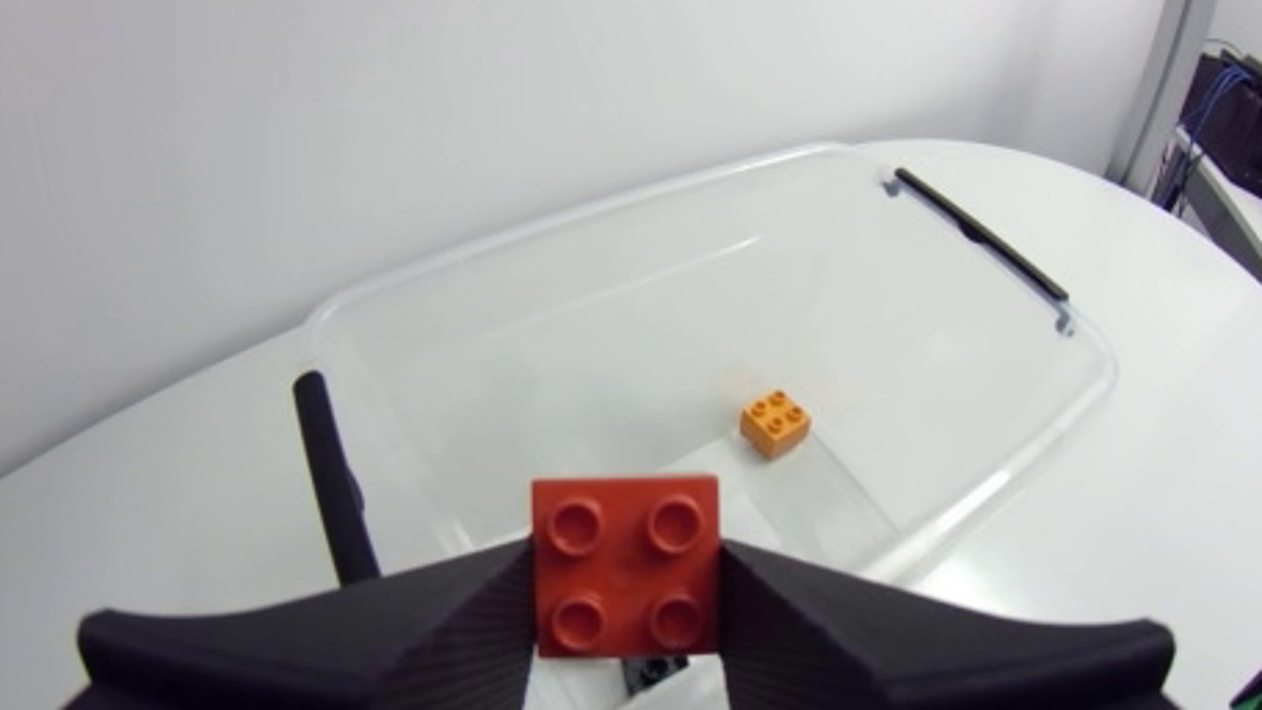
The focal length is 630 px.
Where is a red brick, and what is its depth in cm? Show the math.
Position in the image: (628, 564)
Opposite edges: (625, 476), (625, 658)
Size in pixels = 658 - 476 = 182 px
Actual size ≈ 3.1 cm
Depth = focal length * actual size / size in pixels = 630 * 3.1 / 182 = 10.7 cm
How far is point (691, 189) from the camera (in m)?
0.267
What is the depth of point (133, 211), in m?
0.341
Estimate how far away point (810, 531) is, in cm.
34.6
